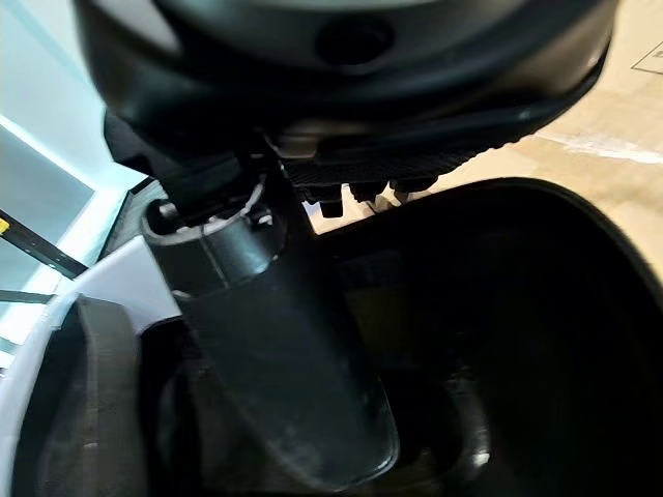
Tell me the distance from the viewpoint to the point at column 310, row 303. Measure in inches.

About 2.7 in from the camera.

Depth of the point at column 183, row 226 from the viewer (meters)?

Close to 0.062 m.

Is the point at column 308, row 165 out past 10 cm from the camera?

no

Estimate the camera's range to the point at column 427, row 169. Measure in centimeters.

Depth: 7.2 cm.

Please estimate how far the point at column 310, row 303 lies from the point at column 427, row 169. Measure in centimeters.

The distance is about 4.1 cm.

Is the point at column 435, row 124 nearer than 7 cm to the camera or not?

yes

